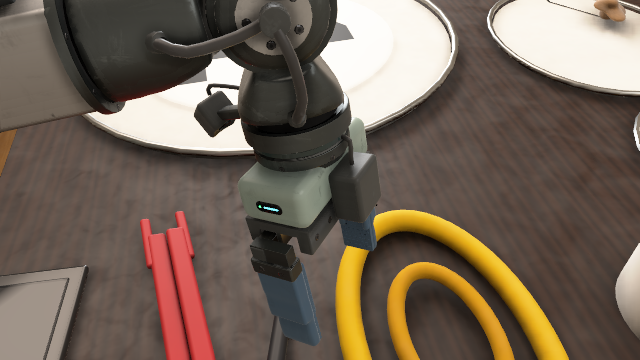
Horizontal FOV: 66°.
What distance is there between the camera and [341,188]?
12.25 inches

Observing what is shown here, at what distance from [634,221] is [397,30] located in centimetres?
54.7

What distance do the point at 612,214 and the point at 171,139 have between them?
600mm

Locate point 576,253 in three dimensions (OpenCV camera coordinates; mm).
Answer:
(293, 84, 567)

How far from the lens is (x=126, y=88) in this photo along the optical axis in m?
0.26

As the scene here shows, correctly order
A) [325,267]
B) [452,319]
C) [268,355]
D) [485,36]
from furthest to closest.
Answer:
[485,36], [325,267], [452,319], [268,355]

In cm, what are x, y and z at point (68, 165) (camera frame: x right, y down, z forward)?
(-36.2, -2.1, 71.3)

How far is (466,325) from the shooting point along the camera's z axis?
505 millimetres

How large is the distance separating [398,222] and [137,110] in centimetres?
46.5

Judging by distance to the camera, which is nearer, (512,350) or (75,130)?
(512,350)

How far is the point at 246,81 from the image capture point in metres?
0.28

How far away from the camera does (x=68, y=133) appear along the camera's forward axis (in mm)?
770

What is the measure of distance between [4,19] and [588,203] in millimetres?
632

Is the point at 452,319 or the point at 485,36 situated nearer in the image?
the point at 452,319

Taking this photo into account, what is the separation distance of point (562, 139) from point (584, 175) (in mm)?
77

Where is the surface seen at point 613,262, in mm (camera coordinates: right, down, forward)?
(329, 93, 556)

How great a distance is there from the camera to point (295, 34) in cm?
25.2

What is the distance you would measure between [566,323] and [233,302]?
345mm

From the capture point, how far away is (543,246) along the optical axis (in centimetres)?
57.6

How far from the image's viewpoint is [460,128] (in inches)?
29.31

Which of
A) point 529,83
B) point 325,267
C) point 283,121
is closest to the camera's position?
point 283,121

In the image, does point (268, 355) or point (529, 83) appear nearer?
point (268, 355)

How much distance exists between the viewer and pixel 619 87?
2.608ft
